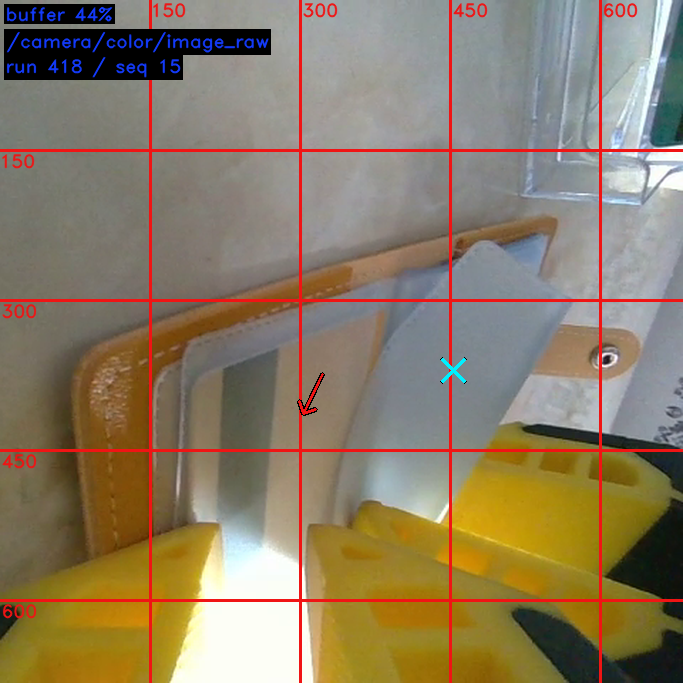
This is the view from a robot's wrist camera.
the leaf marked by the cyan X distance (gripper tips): 67 millimetres
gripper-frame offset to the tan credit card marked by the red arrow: 8 millimetres to the right / 15 millimetres up / 19 millimetres forward
